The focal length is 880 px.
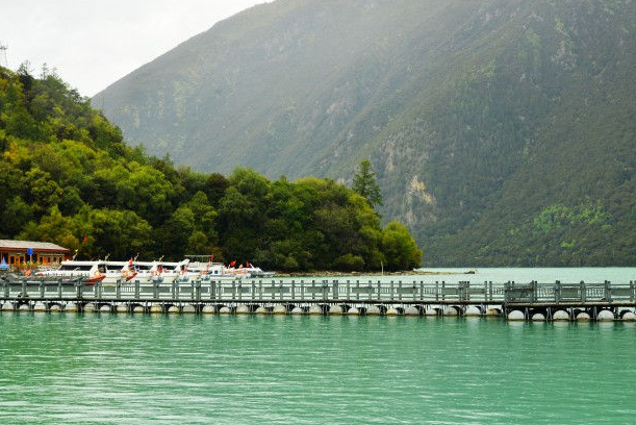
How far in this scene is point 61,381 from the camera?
2925 cm

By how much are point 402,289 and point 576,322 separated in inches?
455

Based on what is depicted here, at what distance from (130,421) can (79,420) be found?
1.36m

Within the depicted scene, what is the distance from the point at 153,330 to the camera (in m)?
49.5

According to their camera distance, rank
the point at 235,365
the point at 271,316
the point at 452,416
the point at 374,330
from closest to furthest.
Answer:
1. the point at 452,416
2. the point at 235,365
3. the point at 374,330
4. the point at 271,316

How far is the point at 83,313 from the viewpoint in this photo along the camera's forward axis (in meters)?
62.6

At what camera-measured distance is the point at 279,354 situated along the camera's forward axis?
37431mm

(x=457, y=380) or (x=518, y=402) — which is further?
(x=457, y=380)

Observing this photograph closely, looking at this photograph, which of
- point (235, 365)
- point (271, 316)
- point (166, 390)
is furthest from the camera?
point (271, 316)

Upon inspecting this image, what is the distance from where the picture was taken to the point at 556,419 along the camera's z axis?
887 inches

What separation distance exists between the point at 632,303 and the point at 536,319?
18.8 ft

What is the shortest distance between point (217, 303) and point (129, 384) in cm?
3299

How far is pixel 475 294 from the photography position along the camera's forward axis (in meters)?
57.8

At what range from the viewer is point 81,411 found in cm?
2347

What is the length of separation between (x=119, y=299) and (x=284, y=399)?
39345 millimetres

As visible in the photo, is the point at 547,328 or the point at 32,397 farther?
the point at 547,328

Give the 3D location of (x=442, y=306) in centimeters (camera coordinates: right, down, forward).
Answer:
(821, 620, 5784)

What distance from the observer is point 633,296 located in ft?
178

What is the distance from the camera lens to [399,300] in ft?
190

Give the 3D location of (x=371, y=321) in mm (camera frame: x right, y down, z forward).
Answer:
(3344, 6866, 55349)

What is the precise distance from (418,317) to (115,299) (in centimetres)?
2190

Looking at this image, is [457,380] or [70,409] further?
[457,380]

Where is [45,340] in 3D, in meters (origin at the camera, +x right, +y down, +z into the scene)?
(-13.67, 6.40, 43.63)
